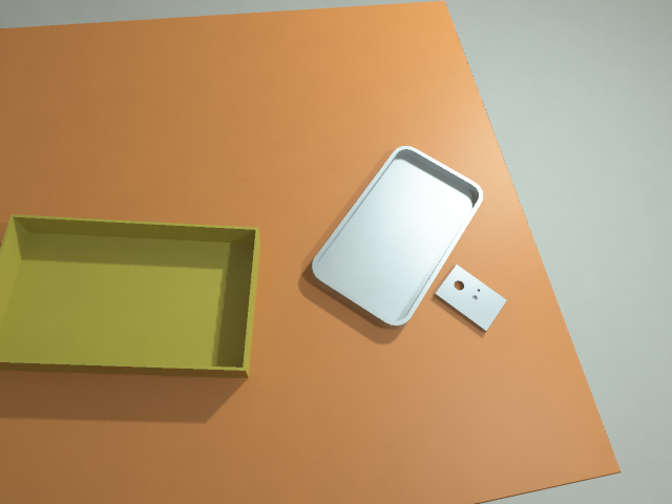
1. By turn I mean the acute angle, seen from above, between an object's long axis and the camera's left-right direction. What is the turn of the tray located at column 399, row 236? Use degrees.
57 degrees
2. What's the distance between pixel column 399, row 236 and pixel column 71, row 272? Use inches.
22.4 inches
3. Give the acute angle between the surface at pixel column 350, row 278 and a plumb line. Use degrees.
90 degrees
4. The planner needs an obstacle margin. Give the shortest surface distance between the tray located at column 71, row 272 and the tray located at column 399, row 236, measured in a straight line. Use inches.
3.7 inches
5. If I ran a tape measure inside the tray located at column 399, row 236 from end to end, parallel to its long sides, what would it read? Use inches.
12.6 inches
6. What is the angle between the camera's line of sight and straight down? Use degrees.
25 degrees
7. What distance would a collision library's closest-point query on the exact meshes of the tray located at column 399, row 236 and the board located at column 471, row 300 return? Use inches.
0.5 inches
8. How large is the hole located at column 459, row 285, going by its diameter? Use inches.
0.7 inches
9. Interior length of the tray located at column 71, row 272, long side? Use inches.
15.4 inches
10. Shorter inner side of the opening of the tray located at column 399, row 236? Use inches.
7.0 inches
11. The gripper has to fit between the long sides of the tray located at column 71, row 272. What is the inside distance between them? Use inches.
9.0 inches
